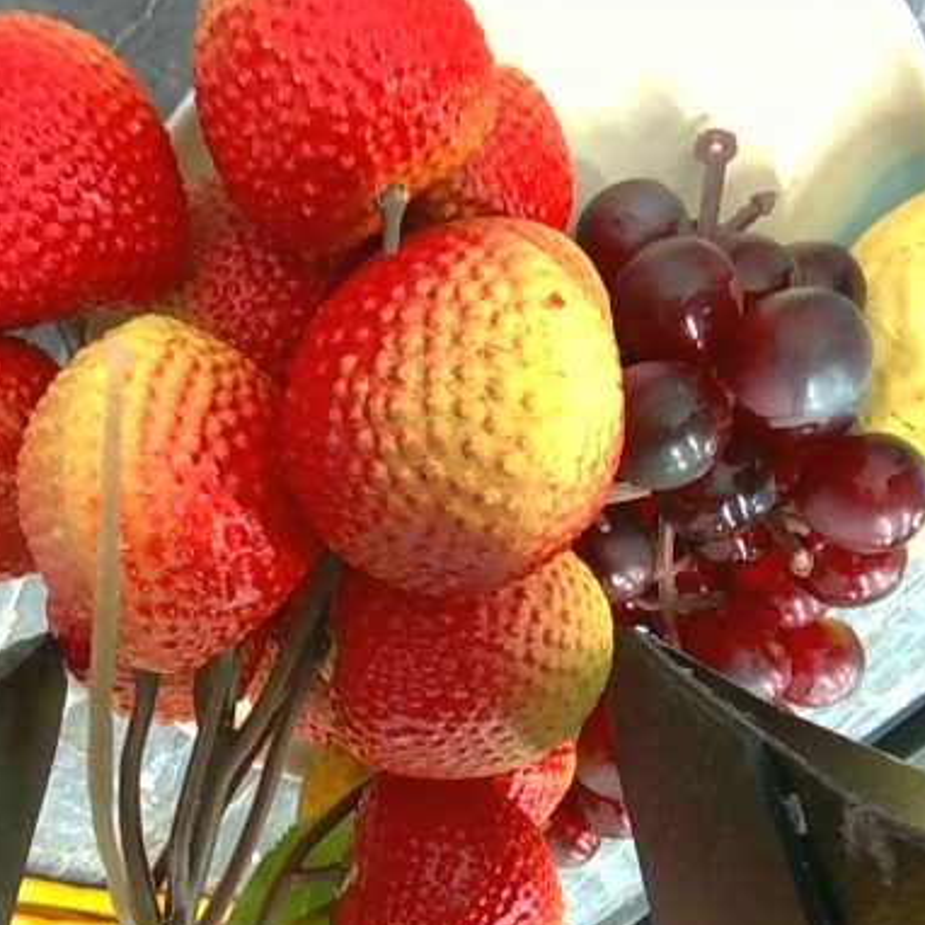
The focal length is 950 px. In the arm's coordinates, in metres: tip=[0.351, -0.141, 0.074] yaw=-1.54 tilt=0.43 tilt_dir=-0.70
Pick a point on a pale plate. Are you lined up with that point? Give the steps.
Pale plate: pixel (795, 49)
Where the gripper would land: (332, 654)
Offset right in the image: about 0.109 m
Offset up in the image: about 0.078 m
Image right, in the arm's axes = (cos(yaw), sin(yaw)) = (cos(-1.54), sin(-1.54)) = (0.031, -1.000)
Image up, in the arm's axes = (-sin(yaw), cos(yaw)) = (1.000, 0.031)
Move = offset right * image right + offset up * image up = 0.109 * (0.031, -1.000) + 0.078 * (1.000, 0.031) = (0.081, -0.107) m
Goal = tip + move = (0.351, -0.141) + (0.081, -0.107) = (0.432, -0.248) m
Distance to move = sqrt(0.081^2 + (-0.107)^2) = 0.134 m
Lined up (within 0.02 m)? 0.134 >= 0.02, so no
